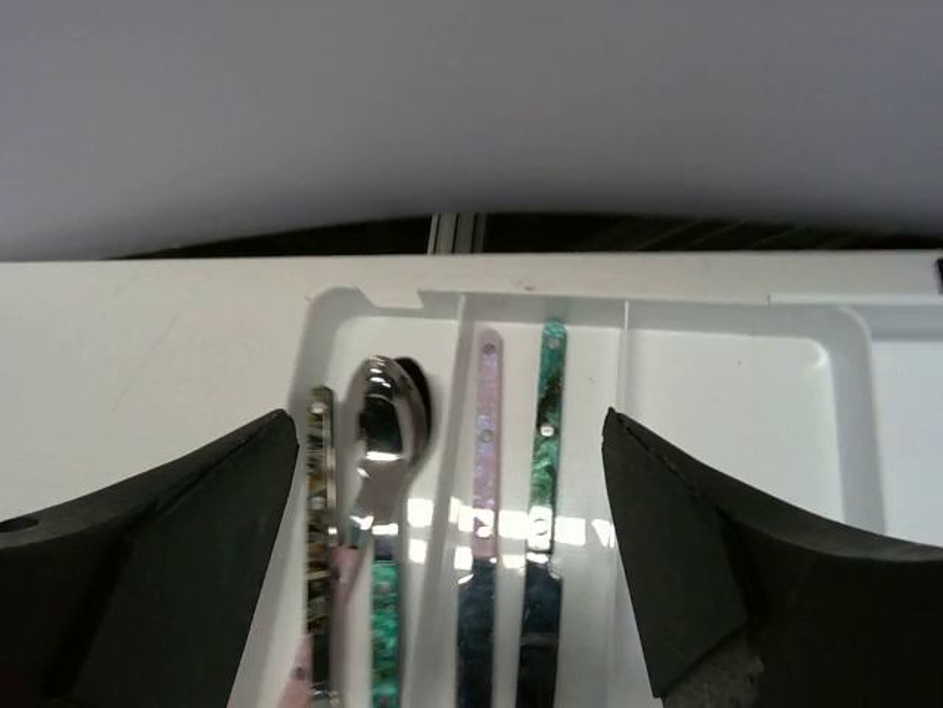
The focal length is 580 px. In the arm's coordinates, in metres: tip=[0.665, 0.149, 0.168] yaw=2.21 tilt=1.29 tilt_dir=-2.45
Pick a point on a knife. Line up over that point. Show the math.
Knife: at (541, 583)
Spot straight below the gripper: (510, 510)
Offset right in the picture ≈ 0.013 m
Offset up in the picture ≈ -0.032 m
Picture right, in the arm's axes = (cos(yaw), sin(yaw)) = (cos(2.21), sin(2.21)) = (-0.597, 0.803)
Picture up, in the arm's axes = (-sin(yaw), cos(yaw)) = (-0.803, -0.597)
Move = offset right · picture right + offset up · picture up = 0.013 · (-0.597, 0.803) + (-0.032) · (-0.803, -0.597) = (0.018, 0.030) m
Target = tip + move = (0.665, 0.149) + (0.018, 0.030) = (0.683, 0.179) m
Length of the move = √(0.018² + 0.030²) = 0.035 m
Lined up to begin with (within 0.02 m)? 0.035 ≥ 0.02, so no
